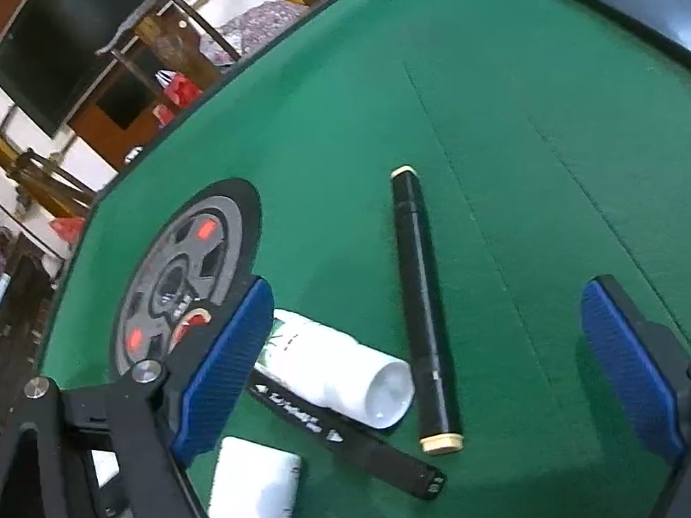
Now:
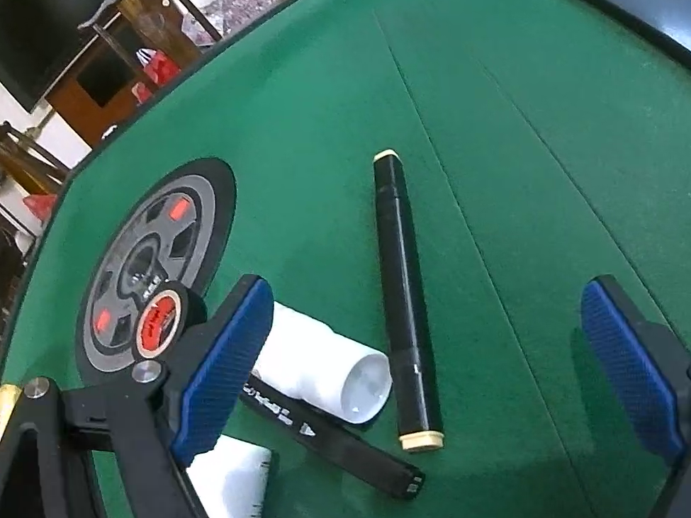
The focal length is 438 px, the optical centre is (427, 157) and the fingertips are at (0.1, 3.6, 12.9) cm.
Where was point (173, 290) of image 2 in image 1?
[204, 309]
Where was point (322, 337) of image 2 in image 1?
[345, 347]
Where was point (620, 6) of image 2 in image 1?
[624, 11]
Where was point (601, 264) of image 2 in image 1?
[605, 265]
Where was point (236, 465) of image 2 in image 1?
[268, 471]
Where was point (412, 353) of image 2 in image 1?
[431, 360]
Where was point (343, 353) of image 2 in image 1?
[366, 361]
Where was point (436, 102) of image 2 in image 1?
[450, 116]
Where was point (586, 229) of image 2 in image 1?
[592, 230]
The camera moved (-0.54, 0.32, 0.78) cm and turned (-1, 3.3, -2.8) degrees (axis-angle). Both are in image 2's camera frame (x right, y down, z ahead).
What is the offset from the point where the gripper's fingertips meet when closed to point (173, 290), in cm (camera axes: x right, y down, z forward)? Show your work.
Same point in image 1: (204, 309)
Lens distortion: too large to triangulate
Estimated depth ~ 22.5 cm
Right of the camera ~ -15.5 cm
Down from the camera ~ 8.1 cm
From the fingertips = (right, down, depth) - fingertips = (-15.5, 8.1, 22.5) - (0.1, 3.6, 12.9) = (-15.6, 4.5, 9.6) cm
If I closed now, would that point be between the fingertips? no
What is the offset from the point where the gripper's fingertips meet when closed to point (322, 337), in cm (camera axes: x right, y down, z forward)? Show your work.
Same point in image 1: (345, 347)
Lens distortion: too large to triangulate
Estimated depth ~ 14.4 cm
Right of the camera ~ -3.8 cm
Down from the camera ~ 6.5 cm
From the fingertips = (right, down, depth) - fingertips = (-3.8, 6.5, 14.4) - (0.1, 3.6, 12.9) = (-3.9, 2.9, 1.5) cm
If I closed now, would that point be between the fingertips? no
